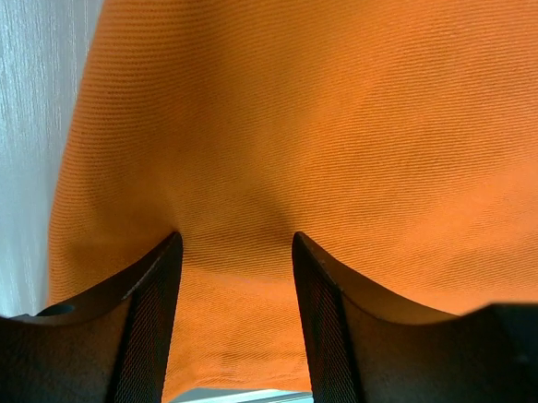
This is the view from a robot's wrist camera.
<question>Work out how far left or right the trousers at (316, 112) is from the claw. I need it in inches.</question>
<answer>Roughly 1.1 inches to the right for the trousers at (316, 112).</answer>
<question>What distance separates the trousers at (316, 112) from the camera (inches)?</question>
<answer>I'd estimate 4.7 inches.</answer>
